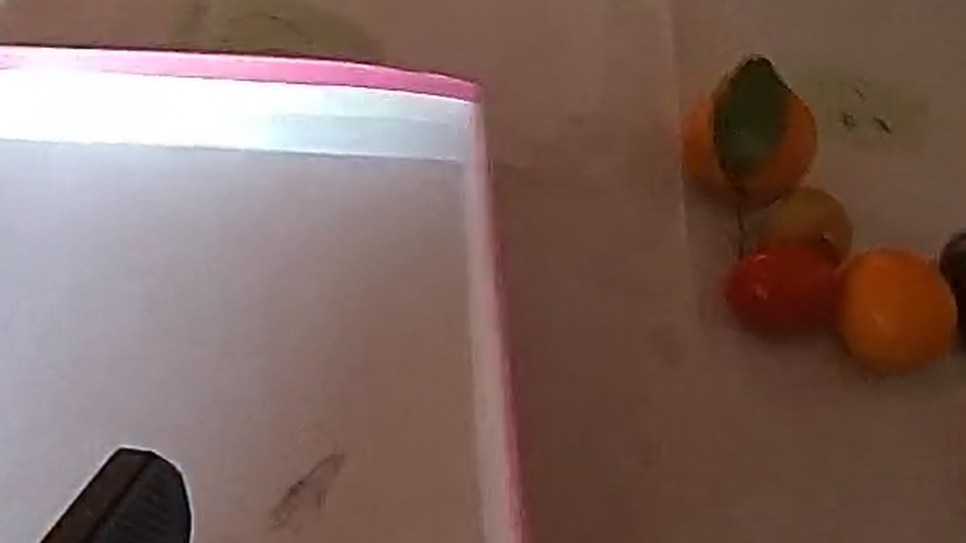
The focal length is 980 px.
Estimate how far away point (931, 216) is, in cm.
33.4
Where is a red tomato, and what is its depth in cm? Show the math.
Position in the image: (780, 291)
Edge pixels: (725, 290), (838, 290)
Span in the image = 838 - 725 = 113 px
True span ≈ 3.3 cm
Depth = focal length × true span / span in the image = 980 × 3.3 / 113 = 28.6 cm
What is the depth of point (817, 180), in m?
0.330
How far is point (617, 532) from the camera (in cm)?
22.5
